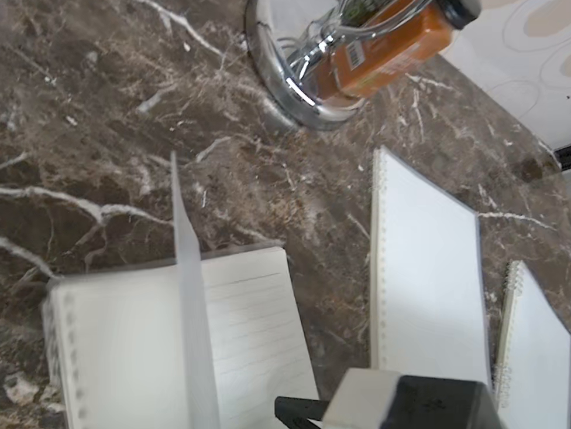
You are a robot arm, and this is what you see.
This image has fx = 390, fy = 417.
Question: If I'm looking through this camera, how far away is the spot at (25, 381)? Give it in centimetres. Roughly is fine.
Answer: About 17 cm.

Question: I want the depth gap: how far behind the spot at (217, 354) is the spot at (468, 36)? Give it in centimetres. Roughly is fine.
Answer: About 42 cm.

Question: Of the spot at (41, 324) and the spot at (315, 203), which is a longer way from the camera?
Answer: The spot at (315, 203).

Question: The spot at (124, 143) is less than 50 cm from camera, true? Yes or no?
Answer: Yes.

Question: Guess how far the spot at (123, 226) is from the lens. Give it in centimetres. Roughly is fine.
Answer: About 23 cm.

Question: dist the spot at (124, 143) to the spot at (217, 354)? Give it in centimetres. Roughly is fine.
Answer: About 15 cm.

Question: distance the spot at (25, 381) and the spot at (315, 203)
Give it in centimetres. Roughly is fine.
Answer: About 26 cm.

